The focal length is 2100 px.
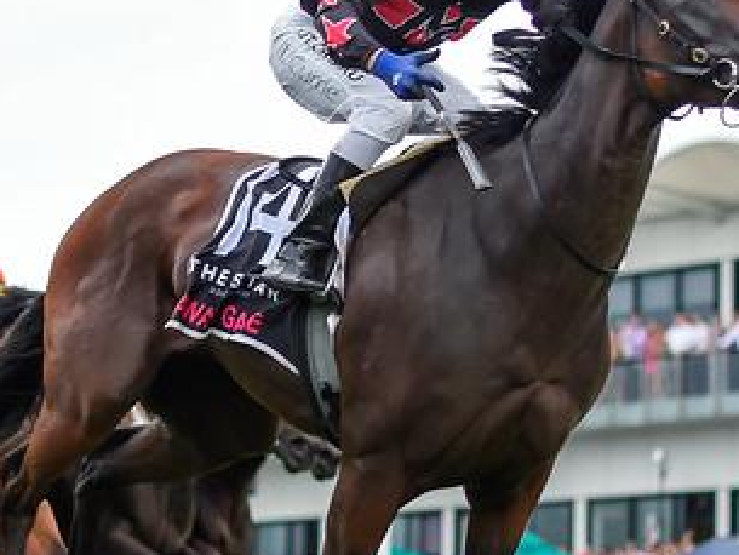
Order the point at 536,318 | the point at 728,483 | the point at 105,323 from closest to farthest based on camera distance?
the point at 536,318, the point at 105,323, the point at 728,483

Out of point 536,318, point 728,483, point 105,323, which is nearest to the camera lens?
point 536,318

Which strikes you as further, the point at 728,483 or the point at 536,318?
the point at 728,483

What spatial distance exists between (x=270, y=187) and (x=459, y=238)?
2.94ft

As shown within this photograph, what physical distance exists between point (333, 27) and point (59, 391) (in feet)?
5.35

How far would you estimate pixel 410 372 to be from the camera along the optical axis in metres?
5.80

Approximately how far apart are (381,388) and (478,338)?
0.31 metres

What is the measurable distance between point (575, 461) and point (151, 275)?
3161cm

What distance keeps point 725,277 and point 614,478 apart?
427 cm

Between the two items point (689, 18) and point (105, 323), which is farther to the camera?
point (105, 323)

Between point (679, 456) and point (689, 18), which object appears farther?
point (679, 456)

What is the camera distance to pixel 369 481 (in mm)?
5812

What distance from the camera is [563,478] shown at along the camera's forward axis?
126 ft

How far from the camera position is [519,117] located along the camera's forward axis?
20.4ft

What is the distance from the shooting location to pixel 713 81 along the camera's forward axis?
5.79 m

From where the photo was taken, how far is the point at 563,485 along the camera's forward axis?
1513 inches

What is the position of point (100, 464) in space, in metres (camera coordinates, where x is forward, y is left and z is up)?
(7.88, 1.00, -0.70)

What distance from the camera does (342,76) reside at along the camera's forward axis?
6.55 meters

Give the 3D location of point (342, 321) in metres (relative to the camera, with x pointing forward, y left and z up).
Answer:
(6.06, 0.08, -0.13)

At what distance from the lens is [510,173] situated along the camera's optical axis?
606cm

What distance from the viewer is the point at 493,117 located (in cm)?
624

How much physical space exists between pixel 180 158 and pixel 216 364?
741 mm

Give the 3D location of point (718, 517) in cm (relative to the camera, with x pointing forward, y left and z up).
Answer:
(3597, -603, -414)
